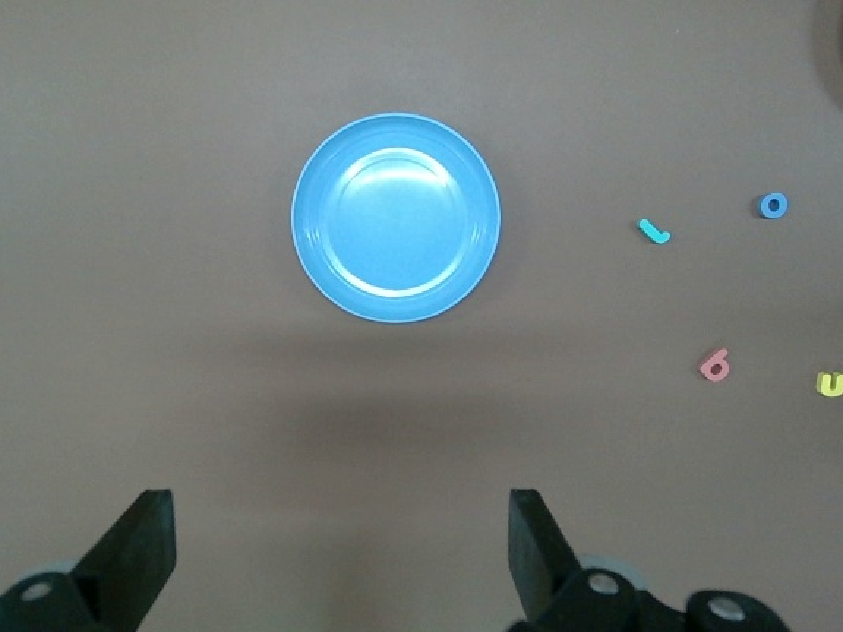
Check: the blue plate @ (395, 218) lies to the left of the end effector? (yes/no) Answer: no
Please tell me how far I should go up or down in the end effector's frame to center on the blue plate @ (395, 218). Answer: Target offset 9.4 cm up.
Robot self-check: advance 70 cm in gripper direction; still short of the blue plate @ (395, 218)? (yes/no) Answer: no
